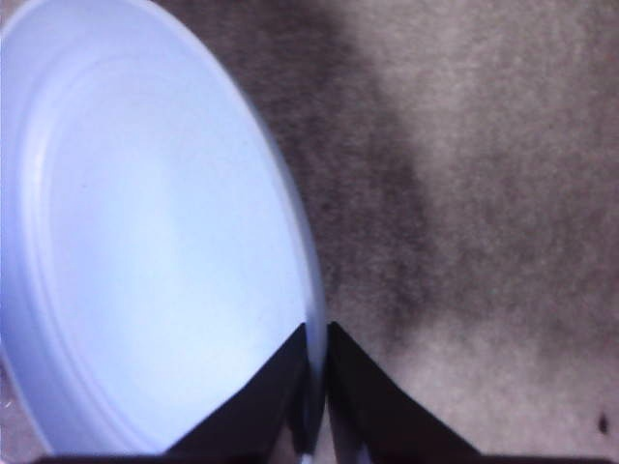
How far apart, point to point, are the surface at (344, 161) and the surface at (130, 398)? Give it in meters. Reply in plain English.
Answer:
The distance is about 0.142 m.
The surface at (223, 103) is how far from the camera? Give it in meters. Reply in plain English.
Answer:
It's roughly 0.133 m from the lens.
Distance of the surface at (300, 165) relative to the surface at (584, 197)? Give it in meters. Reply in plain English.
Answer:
That's roughly 0.080 m.
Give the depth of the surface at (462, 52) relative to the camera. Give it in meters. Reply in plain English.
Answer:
0.114 m.
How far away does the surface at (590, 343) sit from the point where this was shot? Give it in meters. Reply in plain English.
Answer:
Somewhere near 0.110 m.
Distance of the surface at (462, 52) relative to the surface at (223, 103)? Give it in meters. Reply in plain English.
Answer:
Roughly 0.069 m.
